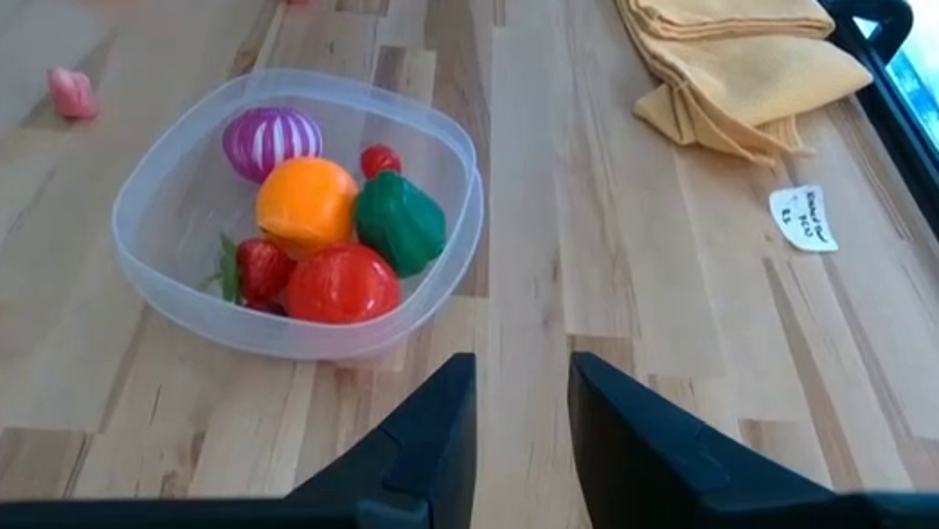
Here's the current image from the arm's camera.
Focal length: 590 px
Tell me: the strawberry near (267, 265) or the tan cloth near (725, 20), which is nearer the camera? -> the strawberry
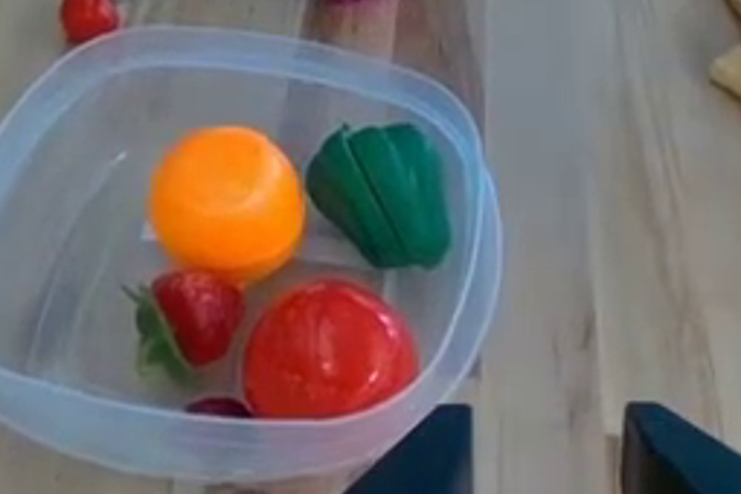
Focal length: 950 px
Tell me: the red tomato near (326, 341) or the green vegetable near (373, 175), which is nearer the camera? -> the red tomato
